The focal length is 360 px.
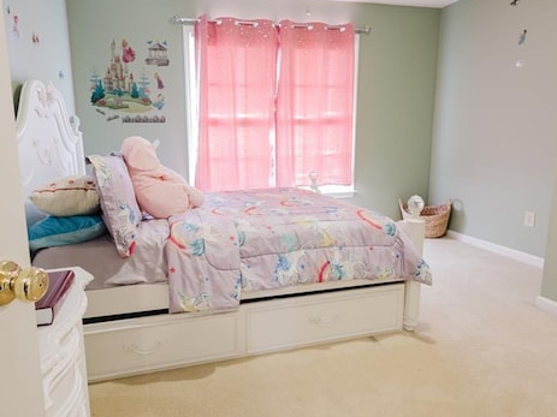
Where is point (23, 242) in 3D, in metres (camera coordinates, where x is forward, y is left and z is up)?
(0.53, 0.40, -0.05)

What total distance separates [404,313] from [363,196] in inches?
86.6

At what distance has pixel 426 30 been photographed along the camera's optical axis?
4029 mm

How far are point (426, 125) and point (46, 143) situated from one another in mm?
3842

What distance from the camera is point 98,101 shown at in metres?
3.13

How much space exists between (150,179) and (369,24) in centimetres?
310

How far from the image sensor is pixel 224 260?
1.65 metres

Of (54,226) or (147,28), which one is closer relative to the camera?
(54,226)

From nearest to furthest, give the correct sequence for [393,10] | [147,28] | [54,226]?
[54,226], [147,28], [393,10]

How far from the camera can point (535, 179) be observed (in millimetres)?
3283

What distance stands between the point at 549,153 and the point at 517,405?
2.34 m

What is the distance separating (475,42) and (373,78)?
964 mm

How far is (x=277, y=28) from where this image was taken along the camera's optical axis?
3.49m

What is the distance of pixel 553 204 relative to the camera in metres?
2.38

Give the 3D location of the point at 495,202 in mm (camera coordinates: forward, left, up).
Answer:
(3628, -2012, 66)

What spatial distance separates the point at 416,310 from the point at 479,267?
1441 millimetres

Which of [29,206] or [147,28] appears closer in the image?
[29,206]

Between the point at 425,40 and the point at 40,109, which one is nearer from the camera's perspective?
the point at 40,109

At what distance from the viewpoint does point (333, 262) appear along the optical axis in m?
1.87

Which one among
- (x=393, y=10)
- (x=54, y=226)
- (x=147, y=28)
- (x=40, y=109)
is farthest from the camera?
(x=393, y=10)

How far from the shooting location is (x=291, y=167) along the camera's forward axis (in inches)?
148

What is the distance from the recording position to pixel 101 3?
2.96 m

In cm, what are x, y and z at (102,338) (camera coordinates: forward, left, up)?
(155, 78, -58)
